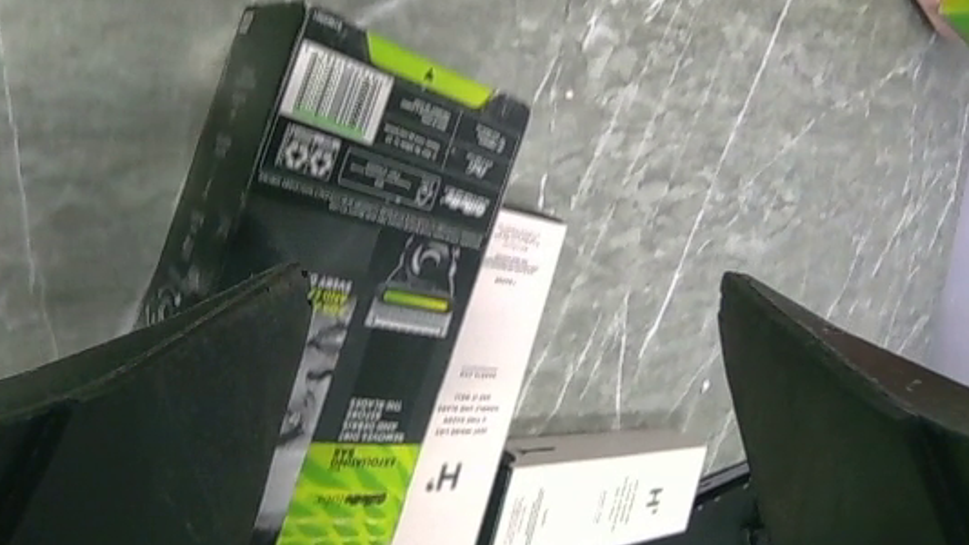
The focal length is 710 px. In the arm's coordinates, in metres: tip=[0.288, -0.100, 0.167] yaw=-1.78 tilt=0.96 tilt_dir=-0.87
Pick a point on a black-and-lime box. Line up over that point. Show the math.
Black-and-lime box: pixel (351, 160)
Going straight down, the gripper lands at: (311, 212)
Gap right in the picture ≈ 0.014 m
Gap up in the picture ≈ 0.015 m
Picture right, in the arm's axes = (cos(yaw), sin(yaw)) = (cos(-1.78), sin(-1.78)) = (-0.208, -0.978)
Picture up, in the arm's axes = (-sin(yaw), cos(yaw)) = (0.978, -0.208)
Move = gap right × picture right + gap up × picture up = 0.014 × (-0.208, -0.978) + 0.015 × (0.978, -0.208) = (0.012, -0.017) m
New position = tip + move = (0.288, -0.100) + (0.012, -0.017) = (0.300, -0.117) m
Length of the move = √(0.012² + (-0.017)²) = 0.021 m
Lined up before the move (within 0.02 m)? 0.021 ≥ 0.02, so no
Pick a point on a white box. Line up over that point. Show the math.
White box: pixel (586, 495)
Going straight down, the gripper lands at: (311, 212)
Gap right in the picture ≈ 0.153 m
Gap up in the picture ≈ -0.175 m
Picture right, in the arm's axes = (cos(yaw), sin(yaw)) = (cos(-1.78), sin(-1.78)) = (-0.208, -0.978)
Picture up, in the arm's axes = (-sin(yaw), cos(yaw)) = (0.978, -0.208)
Move = gap right × picture right + gap up × picture up = 0.153 × (-0.208, -0.978) + (-0.175) × (0.978, -0.208) = (-0.203, -0.113) m
New position = tip + move = (0.288, -0.100) + (-0.203, -0.113) = (0.085, -0.213) m
Length of the move = √((-0.203)² + (-0.113)²) = 0.232 m
Lined up before the move (within 0.02 m)? 0.232 ≥ 0.02, so no
